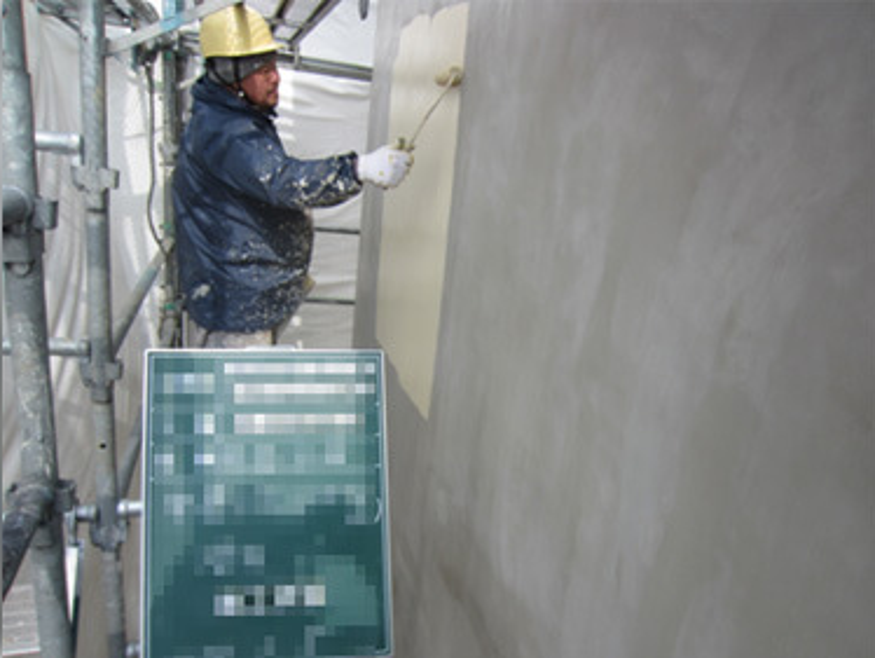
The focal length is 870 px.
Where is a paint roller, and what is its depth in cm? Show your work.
Pixel: (448, 85)
Endpoints: (403, 148), (459, 66)
Size in pixels = sqrt((459 - 403)^2 + (148 - 66)^2) = 99 px
Physical size: about 28.6 cm
Distance from the camera = focal length * physical size / size in pixels = 870 * 28.6 / 99 = 251.3 cm
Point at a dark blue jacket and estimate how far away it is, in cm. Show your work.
Pixel: (246, 214)
Endpoints: (244, 101), (249, 331)
Size in pixels = sqrt((249 - 244)^2 + (331 - 101)^2) = 230 px
Physical size: about 85.7 cm
Distance from the camera = focal length * physical size / size in pixels = 870 * 85.7 / 230 = 324.2 cm
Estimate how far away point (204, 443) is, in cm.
223.0
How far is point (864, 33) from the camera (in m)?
1.156
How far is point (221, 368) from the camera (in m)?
2.245
